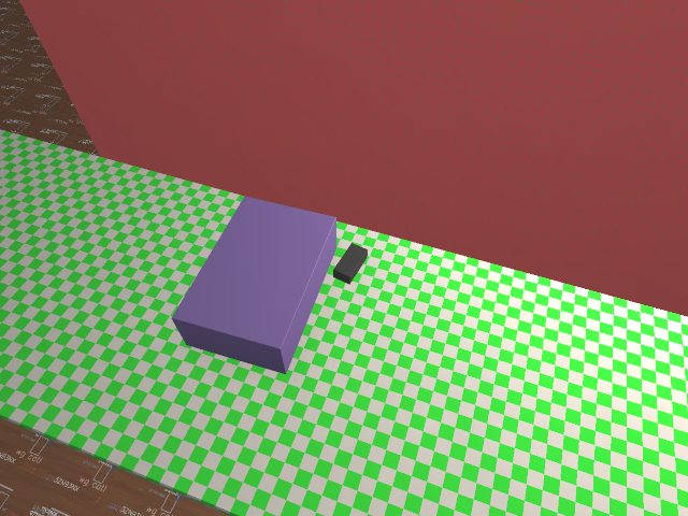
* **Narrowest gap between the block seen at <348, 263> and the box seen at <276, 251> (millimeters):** 14
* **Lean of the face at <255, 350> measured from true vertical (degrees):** 0
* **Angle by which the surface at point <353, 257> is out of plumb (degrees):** 89
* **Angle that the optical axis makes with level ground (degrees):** 53
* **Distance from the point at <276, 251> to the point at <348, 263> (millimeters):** 133
